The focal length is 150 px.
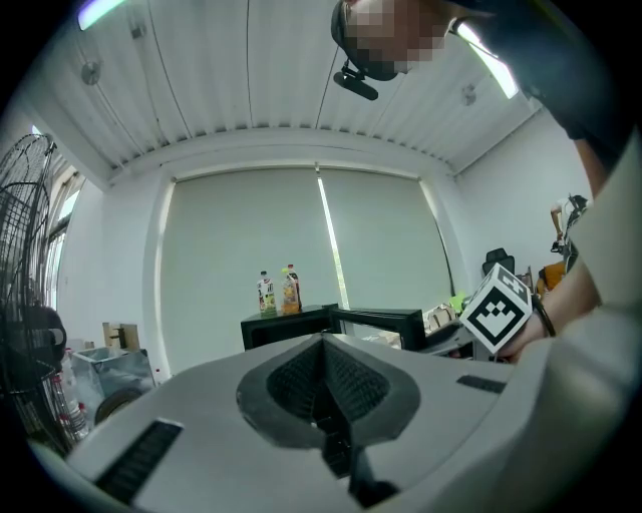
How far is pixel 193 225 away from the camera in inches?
49.40

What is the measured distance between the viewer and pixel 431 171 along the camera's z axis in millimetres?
1936

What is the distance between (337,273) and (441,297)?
1.501 meters

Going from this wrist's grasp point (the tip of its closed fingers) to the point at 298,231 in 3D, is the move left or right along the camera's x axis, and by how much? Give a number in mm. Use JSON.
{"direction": "left", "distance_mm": 198}

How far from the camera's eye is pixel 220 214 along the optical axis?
1.336 m

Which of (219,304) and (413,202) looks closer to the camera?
(219,304)

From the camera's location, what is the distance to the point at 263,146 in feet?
4.596

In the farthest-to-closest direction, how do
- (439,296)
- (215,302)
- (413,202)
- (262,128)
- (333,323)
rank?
(413,202)
(439,296)
(262,128)
(215,302)
(333,323)

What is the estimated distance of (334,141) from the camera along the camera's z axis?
5.129ft

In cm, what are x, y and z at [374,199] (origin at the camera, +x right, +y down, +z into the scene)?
(70.5, -74.1, 174.8)

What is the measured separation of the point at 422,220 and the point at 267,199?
80.47 inches

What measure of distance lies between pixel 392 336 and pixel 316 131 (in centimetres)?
247.0

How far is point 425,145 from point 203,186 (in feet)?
10.331

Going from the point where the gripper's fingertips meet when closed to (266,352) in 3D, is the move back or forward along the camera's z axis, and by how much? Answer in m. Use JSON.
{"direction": "back", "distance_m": 0.026}

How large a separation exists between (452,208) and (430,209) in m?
0.371

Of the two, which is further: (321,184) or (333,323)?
(321,184)

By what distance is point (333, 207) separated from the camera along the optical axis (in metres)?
1.597

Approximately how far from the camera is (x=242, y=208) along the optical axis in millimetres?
1394

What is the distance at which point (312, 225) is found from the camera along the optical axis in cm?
149.6

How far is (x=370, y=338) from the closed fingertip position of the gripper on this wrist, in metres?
1.491

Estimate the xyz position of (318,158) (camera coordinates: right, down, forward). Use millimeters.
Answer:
(7, -1205, 1618)

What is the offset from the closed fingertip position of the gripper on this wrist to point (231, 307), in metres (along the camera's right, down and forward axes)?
(-0.755, 0.360, 1.065)

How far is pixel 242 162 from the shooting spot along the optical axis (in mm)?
1434

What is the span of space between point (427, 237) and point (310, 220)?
1.614 meters

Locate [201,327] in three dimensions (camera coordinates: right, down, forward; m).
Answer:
(-1.026, 0.599, 1.075)

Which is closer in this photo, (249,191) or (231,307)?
(231,307)

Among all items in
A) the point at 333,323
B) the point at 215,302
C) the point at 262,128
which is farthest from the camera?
the point at 262,128
